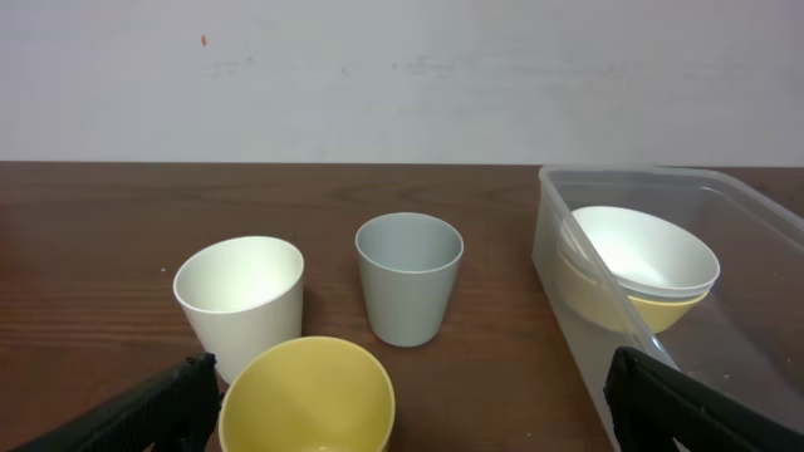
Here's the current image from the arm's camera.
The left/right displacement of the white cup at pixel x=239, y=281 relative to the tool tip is 12 centimetres left.
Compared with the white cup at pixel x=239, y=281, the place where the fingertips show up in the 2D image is lower.
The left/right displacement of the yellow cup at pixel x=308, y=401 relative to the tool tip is 5 centimetres left.
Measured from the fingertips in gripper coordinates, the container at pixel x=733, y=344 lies 27 centimetres right, 16 centimetres down and 18 centimetres forward.
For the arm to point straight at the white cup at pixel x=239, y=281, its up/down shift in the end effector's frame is 9 centimetres down.
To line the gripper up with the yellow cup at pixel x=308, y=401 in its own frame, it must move 11 centimetres down.
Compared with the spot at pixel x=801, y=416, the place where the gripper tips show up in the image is higher.
